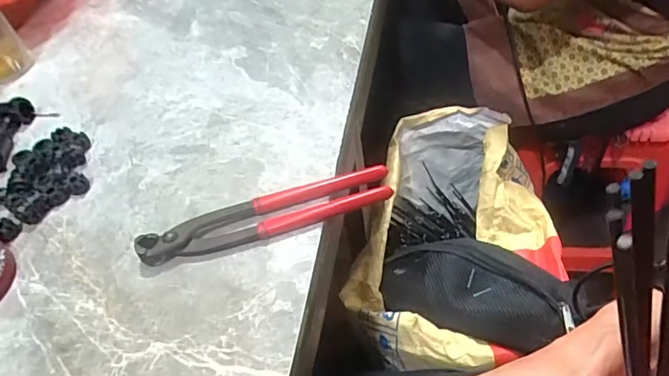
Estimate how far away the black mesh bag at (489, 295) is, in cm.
63.0
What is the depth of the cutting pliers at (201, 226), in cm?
41.3
